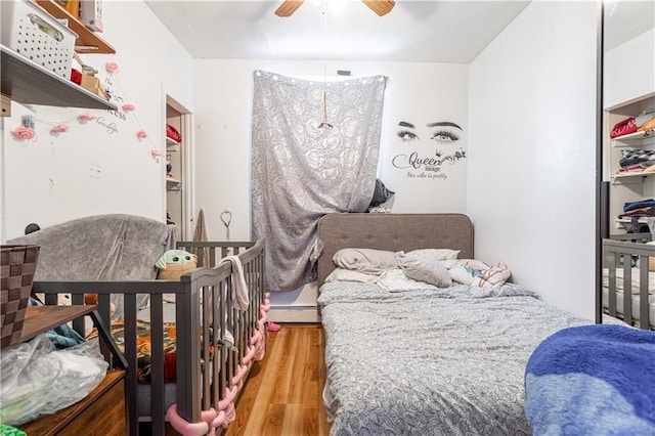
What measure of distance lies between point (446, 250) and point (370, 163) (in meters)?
1.01

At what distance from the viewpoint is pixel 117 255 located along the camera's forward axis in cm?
188

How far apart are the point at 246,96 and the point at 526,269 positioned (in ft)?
8.79

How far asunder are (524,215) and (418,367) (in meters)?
1.58

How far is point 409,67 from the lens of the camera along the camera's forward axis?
3.15m

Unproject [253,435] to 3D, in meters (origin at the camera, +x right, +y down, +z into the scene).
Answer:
(-0.36, 1.05, 1.64)

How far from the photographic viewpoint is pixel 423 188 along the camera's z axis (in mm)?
3195

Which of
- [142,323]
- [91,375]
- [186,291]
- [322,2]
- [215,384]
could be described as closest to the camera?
[91,375]

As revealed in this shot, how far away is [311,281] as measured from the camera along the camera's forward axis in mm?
3127

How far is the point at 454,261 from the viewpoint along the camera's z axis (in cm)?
278

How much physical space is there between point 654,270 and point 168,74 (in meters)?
3.13

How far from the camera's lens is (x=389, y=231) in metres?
3.01

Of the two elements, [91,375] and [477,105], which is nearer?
[91,375]

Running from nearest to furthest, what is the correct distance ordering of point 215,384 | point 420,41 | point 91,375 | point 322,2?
point 91,375 → point 215,384 → point 322,2 → point 420,41

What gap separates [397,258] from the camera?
2.78m

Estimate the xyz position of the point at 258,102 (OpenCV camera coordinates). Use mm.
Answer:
(-615, -1025, 3029)

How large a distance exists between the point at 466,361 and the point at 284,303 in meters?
2.09

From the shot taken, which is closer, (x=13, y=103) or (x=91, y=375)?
(x=91, y=375)

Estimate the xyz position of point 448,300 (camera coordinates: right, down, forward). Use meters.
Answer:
(0.78, 0.53, 2.19)

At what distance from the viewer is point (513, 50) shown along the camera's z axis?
2455 millimetres

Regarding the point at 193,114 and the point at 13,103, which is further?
the point at 193,114

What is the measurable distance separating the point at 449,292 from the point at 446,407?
4.20ft

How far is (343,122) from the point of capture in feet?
10.1
